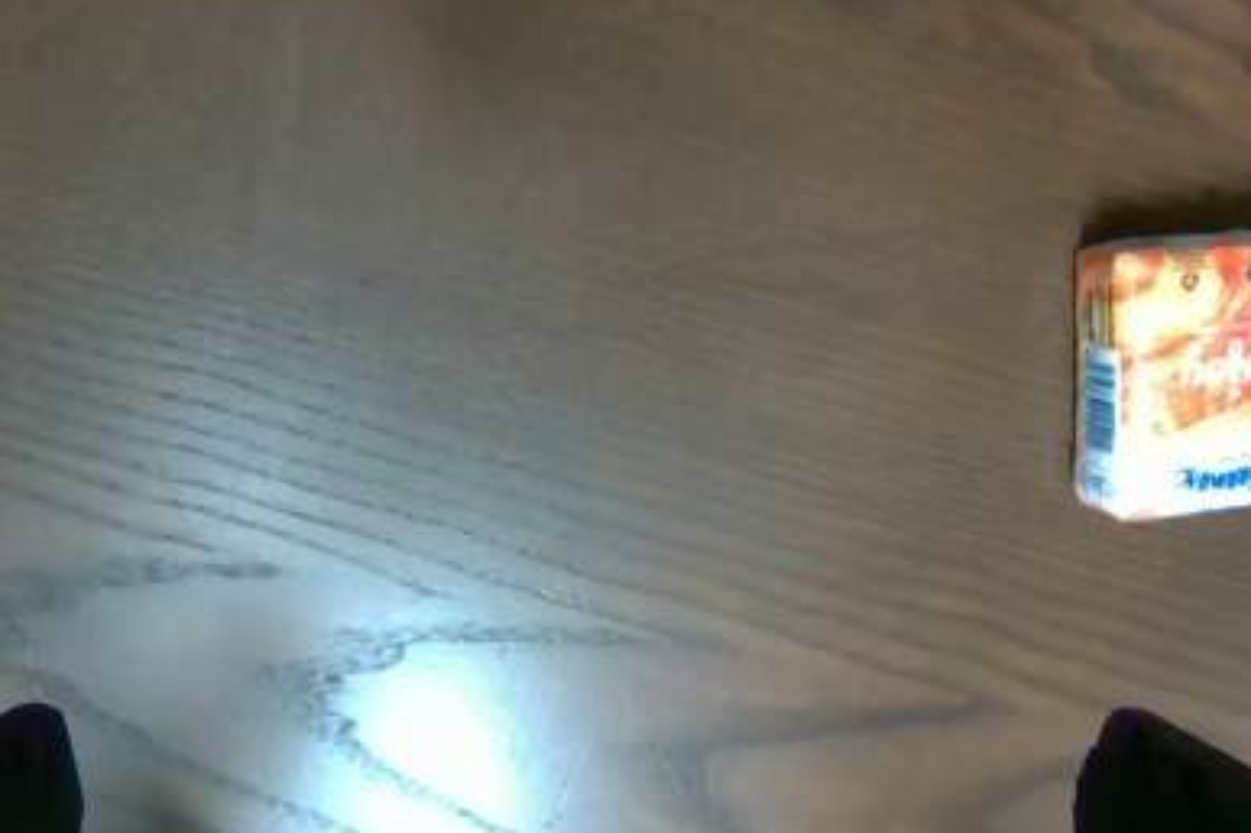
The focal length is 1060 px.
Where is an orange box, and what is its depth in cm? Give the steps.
Pixel: (1191, 299)
Edges: (1188, 514), (1193, 239)
Apparent size = sqrt((1193 - 1188)**2 + (514 - 239)**2) = 275 px
Actual size ~ 7.4 cm
Depth = focal length * actual size / apparent size = 1060 * 7.4 / 275 = 28.5 cm
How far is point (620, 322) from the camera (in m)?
0.28
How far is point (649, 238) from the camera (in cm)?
27.8
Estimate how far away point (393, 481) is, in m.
0.28
